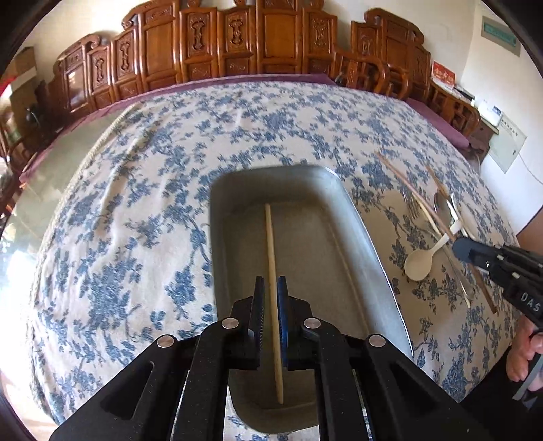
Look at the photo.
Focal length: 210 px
Operator: What's the distance to the surface at x=283, y=127 from the camera position? Report lengths in inches.
Robot: The surface at x=283, y=127 sits about 13.6 inches away.
Operator: What's the as-the-crow-flies distance from the surface at x=379, y=146 to the surface at x=309, y=277? Report lengths in inches.
Robot: It's about 11.9 inches.
Operator: Say the depth of the surface at x=108, y=289. Report lengths in inches.
Robot: That's 6.6 inches.
Operator: Note to self: check how much farther the surface at x=379, y=146 is from the camera than the surface at x=187, y=284. Report lengths in inches.
Robot: Looks like 6.0 inches.
Operator: depth from camera for the surface at x=309, y=277
Report lengths in inches.
Robot: Approximately 7.5 inches.
